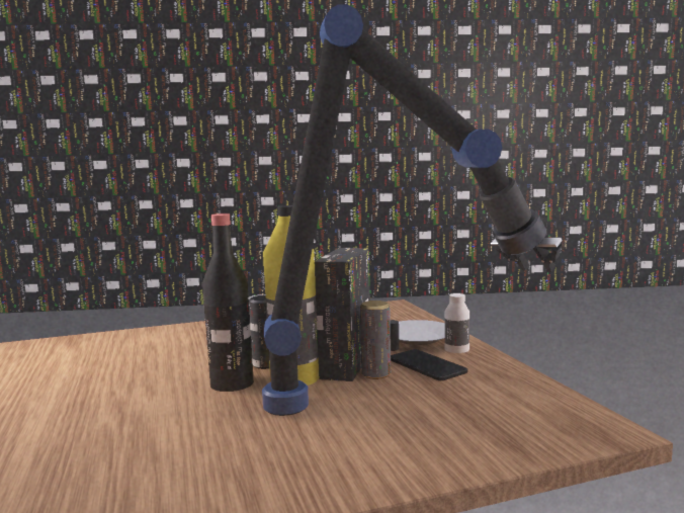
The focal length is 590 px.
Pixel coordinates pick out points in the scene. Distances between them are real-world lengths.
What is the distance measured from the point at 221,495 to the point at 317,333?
39.4cm

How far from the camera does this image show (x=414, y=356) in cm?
112.7

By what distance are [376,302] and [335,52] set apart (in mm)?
433

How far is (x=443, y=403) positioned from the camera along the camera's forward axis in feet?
3.037

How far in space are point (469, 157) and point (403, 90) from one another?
136 millimetres

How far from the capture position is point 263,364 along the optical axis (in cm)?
110.6

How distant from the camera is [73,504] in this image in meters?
0.683

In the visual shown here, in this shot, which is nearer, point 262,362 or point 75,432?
point 75,432

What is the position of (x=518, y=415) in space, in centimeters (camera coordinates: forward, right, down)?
(87.1, 26.7, 24.0)

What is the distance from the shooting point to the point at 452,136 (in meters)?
0.849

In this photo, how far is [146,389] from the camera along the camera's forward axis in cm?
103.3

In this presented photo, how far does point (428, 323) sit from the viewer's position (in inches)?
52.40

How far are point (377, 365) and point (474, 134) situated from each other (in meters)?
0.436

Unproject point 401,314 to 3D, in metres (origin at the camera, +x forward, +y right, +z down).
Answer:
(1.476, 0.150, 0.146)

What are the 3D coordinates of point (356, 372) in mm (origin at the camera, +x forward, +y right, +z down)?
(1059, 27, 212)

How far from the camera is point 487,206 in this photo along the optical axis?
35.23 inches

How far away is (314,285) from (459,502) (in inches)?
17.92

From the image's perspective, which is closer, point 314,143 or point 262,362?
point 314,143

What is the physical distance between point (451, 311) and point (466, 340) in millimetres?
69

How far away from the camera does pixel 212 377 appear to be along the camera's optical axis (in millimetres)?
1014
